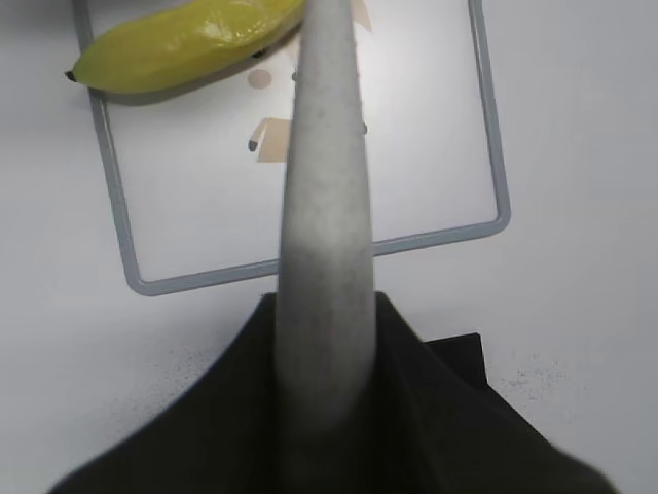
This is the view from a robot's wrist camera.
delta to the banana at (185, 40) (gripper frame) (centimeters; count left and up and forward as positive):
(+6.6, +5.4, +16.7)
the handle at (324, 207) position wrt fingertips (centimeters; count left and up and forward as positive):
(+0.0, +3.9, -1.6)
